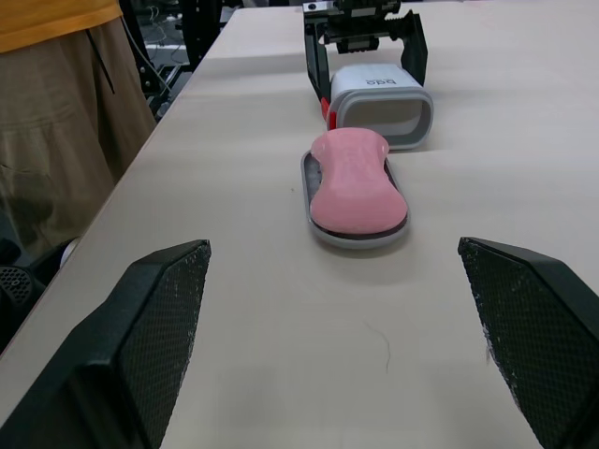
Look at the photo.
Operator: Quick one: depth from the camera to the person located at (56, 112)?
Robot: About 59.9 cm from the camera.
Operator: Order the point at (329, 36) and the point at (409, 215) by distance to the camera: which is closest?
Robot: The point at (409, 215).
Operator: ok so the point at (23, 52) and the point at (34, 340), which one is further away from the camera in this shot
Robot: The point at (23, 52).
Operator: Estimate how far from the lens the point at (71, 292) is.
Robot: That's 17.2 cm.
